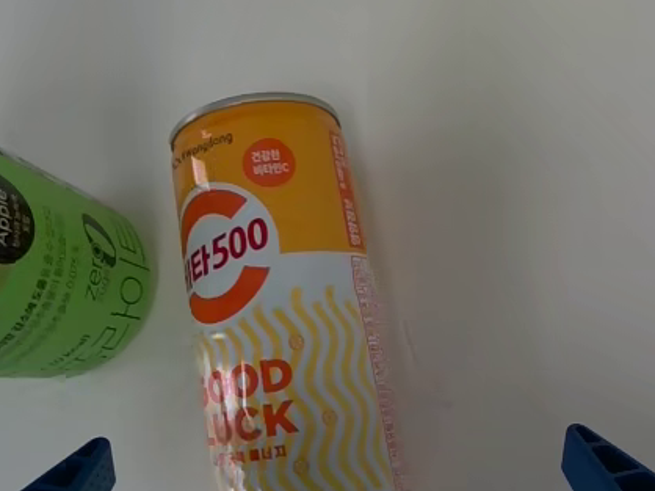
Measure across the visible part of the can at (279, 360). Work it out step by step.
Real span ≈ 4.8 cm
Endpoints: (199, 372), (382, 347)
Apparent span = sqrt((382 - 199)^2 + (372 - 347)^2) = 185 px
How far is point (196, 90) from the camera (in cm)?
22.6
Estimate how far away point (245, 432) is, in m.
0.148
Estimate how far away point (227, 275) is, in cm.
15.6
